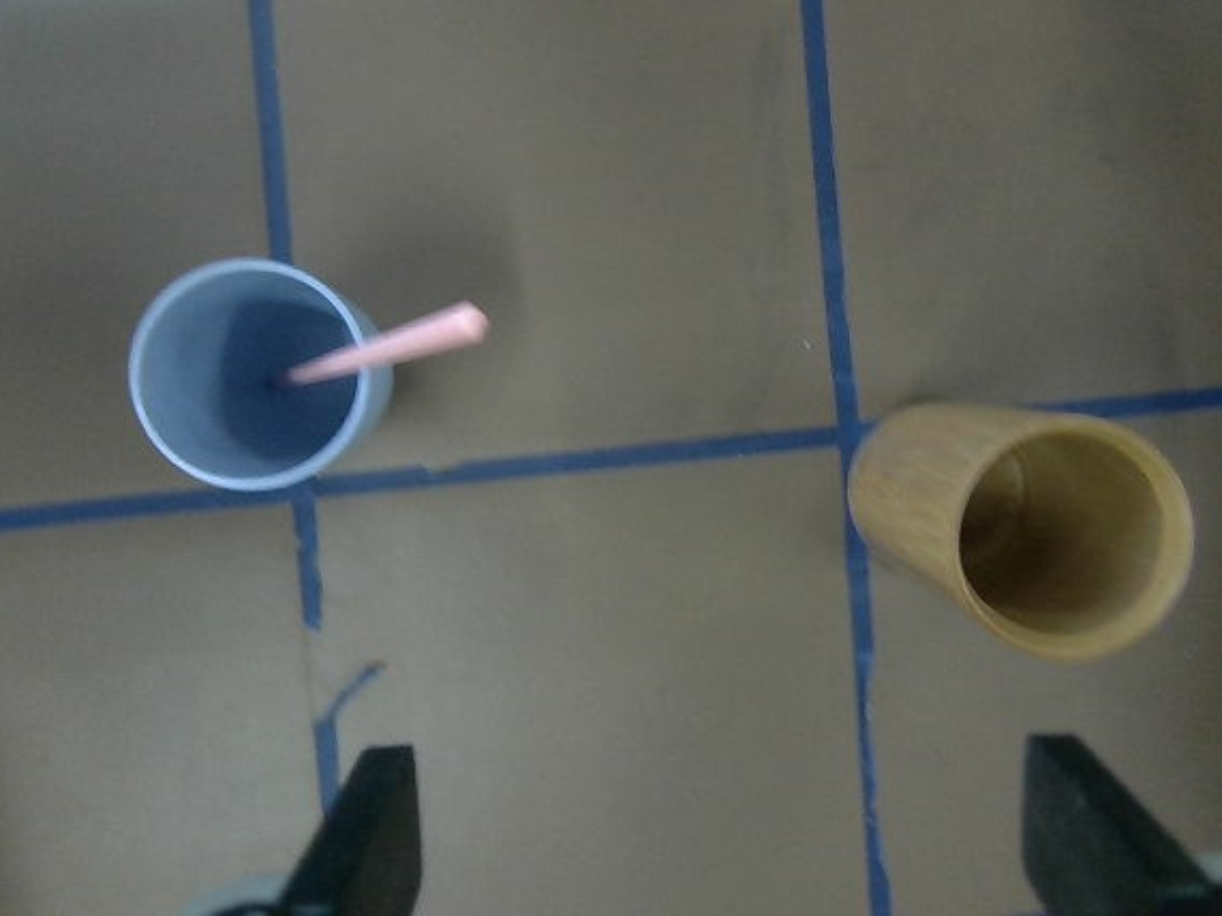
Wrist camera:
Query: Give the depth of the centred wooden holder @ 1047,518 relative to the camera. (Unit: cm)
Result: 41.2 cm.
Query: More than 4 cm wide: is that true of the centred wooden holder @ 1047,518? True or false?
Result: True.
